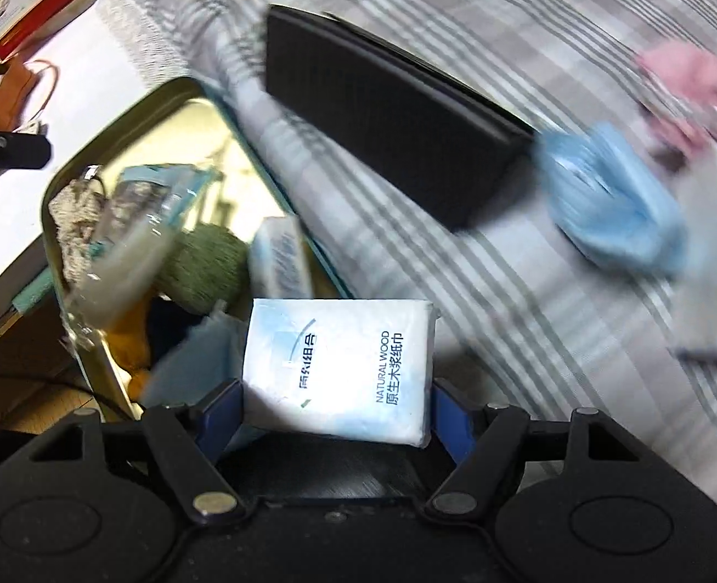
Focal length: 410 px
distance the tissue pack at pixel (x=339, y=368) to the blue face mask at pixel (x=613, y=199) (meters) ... 0.125
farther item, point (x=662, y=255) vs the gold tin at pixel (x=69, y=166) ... gold tin at pixel (x=69, y=166)
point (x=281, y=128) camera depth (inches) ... 9.6
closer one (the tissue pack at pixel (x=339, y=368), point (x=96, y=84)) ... tissue pack at pixel (x=339, y=368)
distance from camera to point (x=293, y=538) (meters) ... 0.050
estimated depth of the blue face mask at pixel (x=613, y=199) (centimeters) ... 13.9
